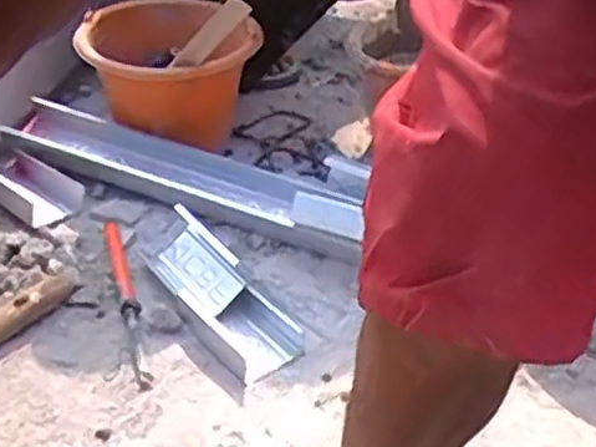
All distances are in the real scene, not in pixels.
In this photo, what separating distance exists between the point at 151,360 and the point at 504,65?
61.5cm

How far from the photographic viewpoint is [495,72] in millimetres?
341

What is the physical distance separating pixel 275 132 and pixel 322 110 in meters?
0.110

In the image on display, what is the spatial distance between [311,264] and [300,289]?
0.150 ft

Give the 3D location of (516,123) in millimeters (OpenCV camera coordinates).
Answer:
(85, -39, 327)

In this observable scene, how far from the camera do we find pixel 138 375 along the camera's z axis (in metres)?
0.858

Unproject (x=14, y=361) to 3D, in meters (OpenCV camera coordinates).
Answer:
(-0.286, 0.139, 0.864)

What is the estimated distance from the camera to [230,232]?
3.403 ft

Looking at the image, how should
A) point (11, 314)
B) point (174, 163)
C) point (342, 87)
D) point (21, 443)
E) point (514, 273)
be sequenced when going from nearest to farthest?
point (514, 273) < point (21, 443) < point (11, 314) < point (174, 163) < point (342, 87)

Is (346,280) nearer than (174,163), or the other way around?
(346,280)

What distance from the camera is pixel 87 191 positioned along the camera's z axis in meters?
1.083

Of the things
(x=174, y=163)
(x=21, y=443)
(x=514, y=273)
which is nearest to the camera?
(x=514, y=273)

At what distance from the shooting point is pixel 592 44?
13.30 inches

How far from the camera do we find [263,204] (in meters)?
1.083

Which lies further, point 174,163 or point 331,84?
point 331,84

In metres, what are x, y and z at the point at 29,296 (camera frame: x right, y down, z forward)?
(-0.282, 0.077, 0.895)

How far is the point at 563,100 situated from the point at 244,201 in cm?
78.4

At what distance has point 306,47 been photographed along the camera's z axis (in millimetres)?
1495

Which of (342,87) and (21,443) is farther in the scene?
(342,87)

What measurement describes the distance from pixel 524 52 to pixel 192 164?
836 millimetres

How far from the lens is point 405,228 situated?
1.168 feet

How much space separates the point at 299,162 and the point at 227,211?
0.549 feet

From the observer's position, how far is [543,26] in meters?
0.347
